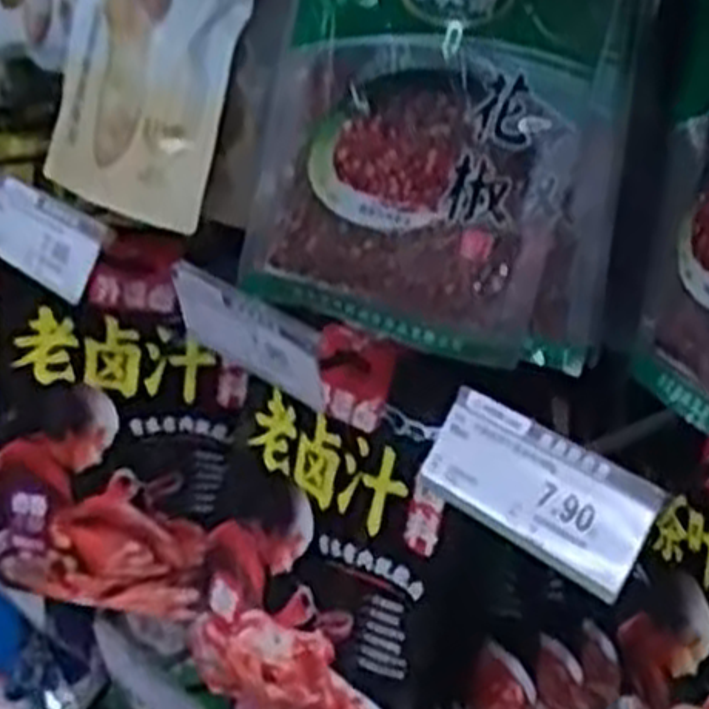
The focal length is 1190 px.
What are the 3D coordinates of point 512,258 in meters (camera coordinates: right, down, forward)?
(0.068, -0.041, 0.505)

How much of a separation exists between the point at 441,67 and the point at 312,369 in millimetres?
150

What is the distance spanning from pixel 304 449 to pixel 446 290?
0.17 meters

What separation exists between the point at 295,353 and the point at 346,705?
215 mm

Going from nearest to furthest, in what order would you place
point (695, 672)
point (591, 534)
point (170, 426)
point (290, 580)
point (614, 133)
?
1. point (591, 534)
2. point (614, 133)
3. point (695, 672)
4. point (290, 580)
5. point (170, 426)

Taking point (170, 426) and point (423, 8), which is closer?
point (423, 8)

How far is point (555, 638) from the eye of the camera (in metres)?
0.67

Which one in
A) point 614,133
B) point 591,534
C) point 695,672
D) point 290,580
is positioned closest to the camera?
point 591,534

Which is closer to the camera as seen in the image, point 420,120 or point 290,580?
point 420,120

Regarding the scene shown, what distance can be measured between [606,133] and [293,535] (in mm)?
294

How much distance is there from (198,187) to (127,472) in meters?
0.20

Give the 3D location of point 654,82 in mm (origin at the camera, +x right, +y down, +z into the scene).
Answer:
(124, -112, 481)

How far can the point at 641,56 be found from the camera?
0.47 m

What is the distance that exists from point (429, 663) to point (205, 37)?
347mm

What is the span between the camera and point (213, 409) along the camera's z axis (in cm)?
72.1

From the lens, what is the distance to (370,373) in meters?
0.61

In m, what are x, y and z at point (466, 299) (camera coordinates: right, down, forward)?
(0.049, -0.024, 0.517)

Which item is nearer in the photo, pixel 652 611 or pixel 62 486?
pixel 652 611

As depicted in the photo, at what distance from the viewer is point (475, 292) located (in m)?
0.52

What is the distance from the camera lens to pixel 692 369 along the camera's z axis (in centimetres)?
49.5

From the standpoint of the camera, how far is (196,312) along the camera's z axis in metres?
0.57

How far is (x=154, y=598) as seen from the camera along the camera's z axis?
77.4 centimetres

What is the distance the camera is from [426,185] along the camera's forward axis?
0.50 m
